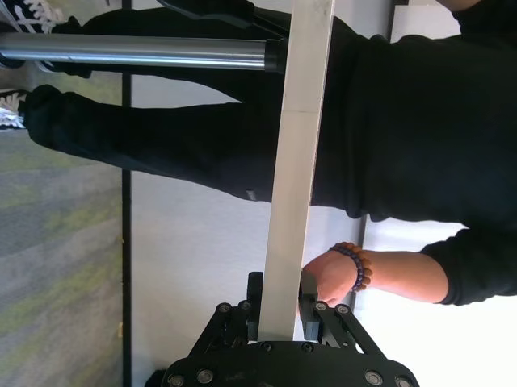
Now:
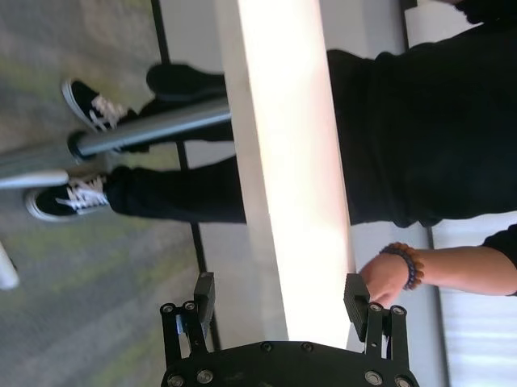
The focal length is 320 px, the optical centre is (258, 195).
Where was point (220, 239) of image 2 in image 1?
[152, 196]
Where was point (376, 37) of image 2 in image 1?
[361, 23]
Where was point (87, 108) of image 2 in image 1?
[12, 1]
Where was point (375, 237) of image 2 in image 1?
[311, 224]
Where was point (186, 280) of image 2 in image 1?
[105, 233]
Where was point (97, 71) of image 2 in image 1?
out of view
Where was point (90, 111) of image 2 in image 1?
[16, 6]
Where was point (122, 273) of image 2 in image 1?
[28, 214]
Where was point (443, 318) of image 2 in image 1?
[354, 309]
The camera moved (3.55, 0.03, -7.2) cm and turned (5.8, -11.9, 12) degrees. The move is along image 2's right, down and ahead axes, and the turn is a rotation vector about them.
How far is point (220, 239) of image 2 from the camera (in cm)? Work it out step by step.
Match in image 1: (152, 196)
Lens distortion: small
Without the rotation = (152, 196) rotated by (-5.8, 11.9, -12) degrees = (227, 242)
Parallax in x = 227 − 220 = 7 px, too small to triangulate
Depth ≈ 145.9 cm
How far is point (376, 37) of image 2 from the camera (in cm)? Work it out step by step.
Match in image 1: (361, 23)
Lens distortion: small
Without the rotation = (361, 23) rotated by (-5.8, 11.9, -12) degrees = (395, 26)
Parallax in x = 395 − 376 = 19 px
Pixels from centre = 395 − 258 = 137 px
Depth = (focal length × move right − pixels from centre × move ahead) / parallax = (320 × 3.55 − 137 × (-7.2)) / 19 = (1136 − (-986.4)) / 19 = 2122.4 / 19 = 111.7 cm
